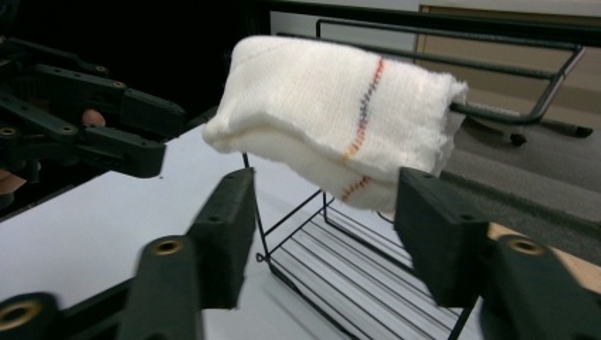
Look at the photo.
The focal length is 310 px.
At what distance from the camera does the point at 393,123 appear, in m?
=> 0.13
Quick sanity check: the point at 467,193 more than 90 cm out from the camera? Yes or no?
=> Yes.
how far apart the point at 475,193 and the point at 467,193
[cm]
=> 3
